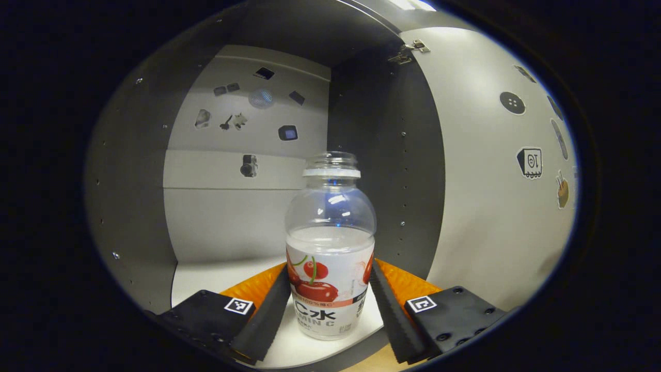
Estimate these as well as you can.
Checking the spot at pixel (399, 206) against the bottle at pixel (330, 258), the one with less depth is the bottle at pixel (330, 258).
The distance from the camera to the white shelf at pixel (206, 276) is 0.188 m.
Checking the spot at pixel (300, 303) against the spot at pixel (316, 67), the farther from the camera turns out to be the spot at pixel (316, 67).
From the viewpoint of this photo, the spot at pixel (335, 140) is 0.371 m away.
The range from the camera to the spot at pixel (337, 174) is 0.103 m.
